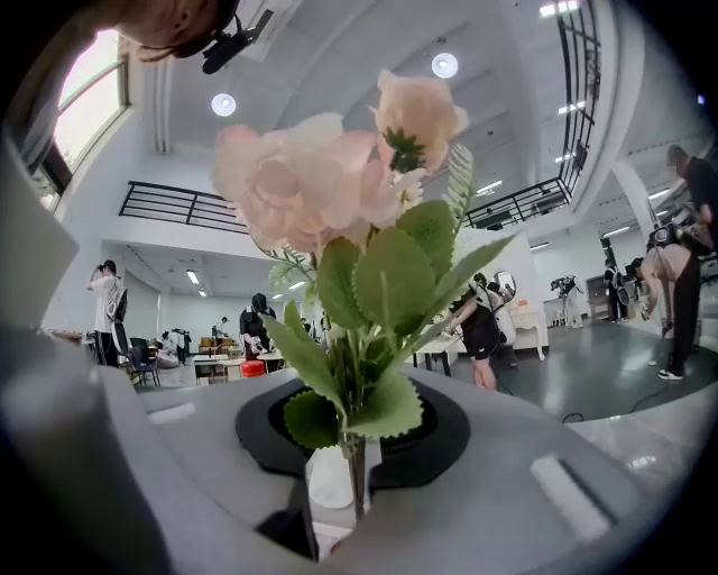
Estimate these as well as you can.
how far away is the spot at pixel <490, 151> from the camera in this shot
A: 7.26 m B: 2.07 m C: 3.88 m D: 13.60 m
C
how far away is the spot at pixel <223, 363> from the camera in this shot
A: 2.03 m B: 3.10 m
A
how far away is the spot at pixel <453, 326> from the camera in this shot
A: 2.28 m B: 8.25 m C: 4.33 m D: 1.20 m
D
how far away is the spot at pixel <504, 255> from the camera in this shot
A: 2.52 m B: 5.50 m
A
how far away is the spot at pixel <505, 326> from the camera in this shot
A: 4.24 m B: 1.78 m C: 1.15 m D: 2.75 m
C
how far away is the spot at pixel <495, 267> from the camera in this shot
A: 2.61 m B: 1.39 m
A
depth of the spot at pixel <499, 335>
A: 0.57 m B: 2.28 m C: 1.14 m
C
